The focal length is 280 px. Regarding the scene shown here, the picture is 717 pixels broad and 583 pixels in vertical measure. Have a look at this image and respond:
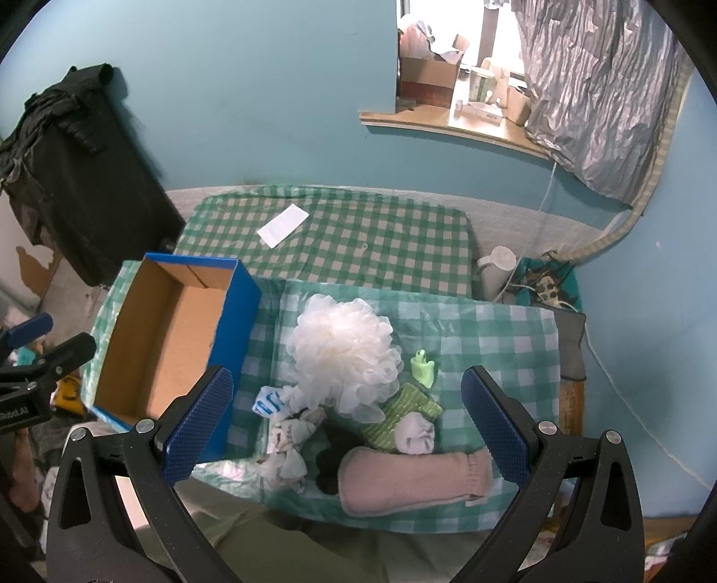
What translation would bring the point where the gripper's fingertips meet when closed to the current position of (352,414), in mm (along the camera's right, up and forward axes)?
(6, -125, 206)

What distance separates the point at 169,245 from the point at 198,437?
4.786 feet

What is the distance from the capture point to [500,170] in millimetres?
782

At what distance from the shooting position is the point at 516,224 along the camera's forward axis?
979 millimetres

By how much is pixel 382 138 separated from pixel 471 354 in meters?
0.704

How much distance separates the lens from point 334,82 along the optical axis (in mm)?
625

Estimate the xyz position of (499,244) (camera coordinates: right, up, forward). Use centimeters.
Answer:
(68.7, 20.7, 110.0)

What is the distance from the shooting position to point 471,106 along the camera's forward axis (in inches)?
27.24

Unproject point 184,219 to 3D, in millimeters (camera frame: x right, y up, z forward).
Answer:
(-908, 398, 1321)

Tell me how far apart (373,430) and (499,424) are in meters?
0.329

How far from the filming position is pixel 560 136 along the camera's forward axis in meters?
0.552

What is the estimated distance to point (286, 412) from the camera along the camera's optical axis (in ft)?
1.169

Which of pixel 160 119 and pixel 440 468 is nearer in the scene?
pixel 440 468

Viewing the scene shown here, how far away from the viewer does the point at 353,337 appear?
33.3cm

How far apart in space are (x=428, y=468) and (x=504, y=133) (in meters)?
0.903

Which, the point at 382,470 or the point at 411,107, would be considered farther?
the point at 411,107

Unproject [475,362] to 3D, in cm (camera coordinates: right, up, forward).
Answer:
(20.8, -11.7, 40.5)

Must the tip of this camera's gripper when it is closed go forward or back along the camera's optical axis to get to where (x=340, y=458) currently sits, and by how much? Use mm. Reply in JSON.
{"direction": "forward", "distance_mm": 199}

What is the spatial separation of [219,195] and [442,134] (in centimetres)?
93.7

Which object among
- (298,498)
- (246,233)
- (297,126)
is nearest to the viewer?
(298,498)

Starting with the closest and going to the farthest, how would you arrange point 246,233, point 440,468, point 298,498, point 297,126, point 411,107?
point 440,468
point 298,498
point 411,107
point 297,126
point 246,233

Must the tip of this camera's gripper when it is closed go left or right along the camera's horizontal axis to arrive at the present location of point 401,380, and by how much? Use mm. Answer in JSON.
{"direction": "right", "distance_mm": 82}

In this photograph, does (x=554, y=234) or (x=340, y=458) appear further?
(x=554, y=234)

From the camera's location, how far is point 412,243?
0.937m

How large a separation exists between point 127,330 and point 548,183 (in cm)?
127.4

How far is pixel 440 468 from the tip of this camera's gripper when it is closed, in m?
0.268

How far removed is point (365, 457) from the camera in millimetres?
316
